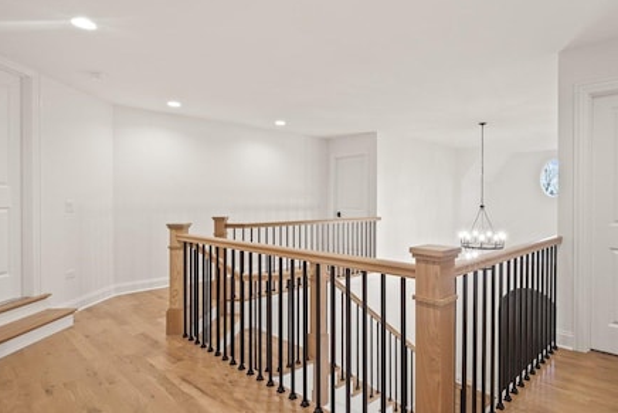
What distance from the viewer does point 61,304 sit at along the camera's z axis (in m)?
4.11

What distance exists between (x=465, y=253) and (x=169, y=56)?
16.8ft

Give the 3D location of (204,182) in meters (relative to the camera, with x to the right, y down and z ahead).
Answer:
(-1.50, -0.35, 5.75)

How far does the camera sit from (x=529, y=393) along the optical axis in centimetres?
230

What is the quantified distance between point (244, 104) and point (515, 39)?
3061mm

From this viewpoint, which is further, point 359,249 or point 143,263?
point 359,249

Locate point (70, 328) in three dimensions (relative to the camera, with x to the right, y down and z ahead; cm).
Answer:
(-217, 111, 365)

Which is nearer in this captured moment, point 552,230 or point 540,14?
point 540,14

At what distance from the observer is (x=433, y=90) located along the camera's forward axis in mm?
4109

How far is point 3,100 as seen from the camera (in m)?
3.54

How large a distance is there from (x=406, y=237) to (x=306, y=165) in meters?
2.27

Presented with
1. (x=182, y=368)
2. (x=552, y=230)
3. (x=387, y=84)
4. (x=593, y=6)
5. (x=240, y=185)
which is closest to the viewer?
(x=593, y=6)

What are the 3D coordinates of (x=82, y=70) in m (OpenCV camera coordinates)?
(-2.08, -1.26, 3.68)

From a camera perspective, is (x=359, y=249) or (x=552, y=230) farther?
(x=552, y=230)

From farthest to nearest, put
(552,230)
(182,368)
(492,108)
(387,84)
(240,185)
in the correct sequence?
(552,230)
(240,185)
(492,108)
(387,84)
(182,368)

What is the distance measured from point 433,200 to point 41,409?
707 centimetres

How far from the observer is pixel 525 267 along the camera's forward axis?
2.50 metres

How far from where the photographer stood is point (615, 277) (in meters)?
2.78

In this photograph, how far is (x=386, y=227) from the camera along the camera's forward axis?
6653 millimetres

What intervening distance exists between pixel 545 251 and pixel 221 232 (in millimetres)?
3170

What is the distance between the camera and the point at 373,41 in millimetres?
2897

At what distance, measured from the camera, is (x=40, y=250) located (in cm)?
385

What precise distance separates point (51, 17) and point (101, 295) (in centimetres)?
316
